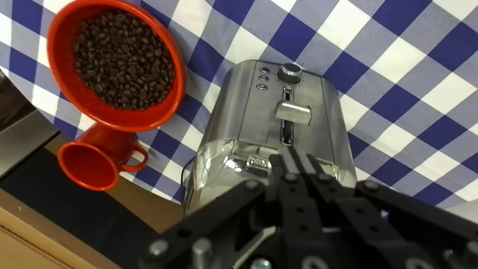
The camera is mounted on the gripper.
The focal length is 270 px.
Prompt: Which is narrower in reality: the round knob or the red mug?
Response: The round knob

Prompt: In camera-relative terms, what left/right, up/down and forward/back movement carries the round knob at (289,73) to the position of the red mug at (87,166)? Answer in metres. A rough figure will do.
Response: Left 0.30 meters, then down 0.12 meters, then forward 0.13 meters

